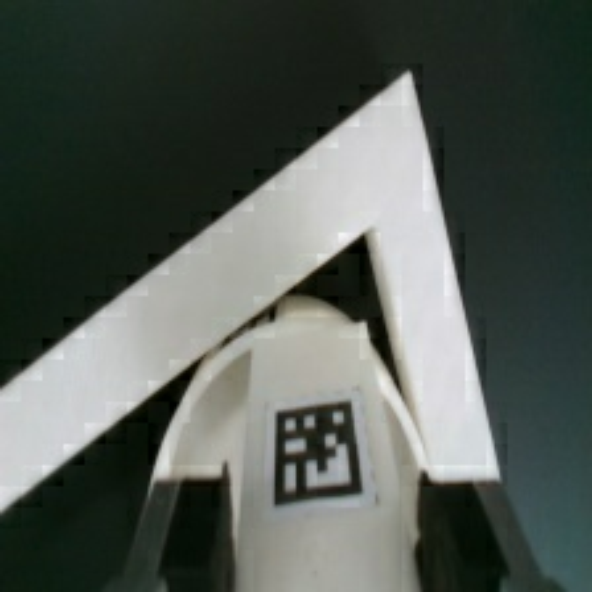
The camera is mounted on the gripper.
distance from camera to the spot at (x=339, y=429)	3.5 inches
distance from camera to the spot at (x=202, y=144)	6.1 inches
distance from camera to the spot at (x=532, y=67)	6.0 inches
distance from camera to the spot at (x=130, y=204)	6.2 inches
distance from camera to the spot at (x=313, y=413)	3.7 inches
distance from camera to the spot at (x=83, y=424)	5.2 inches
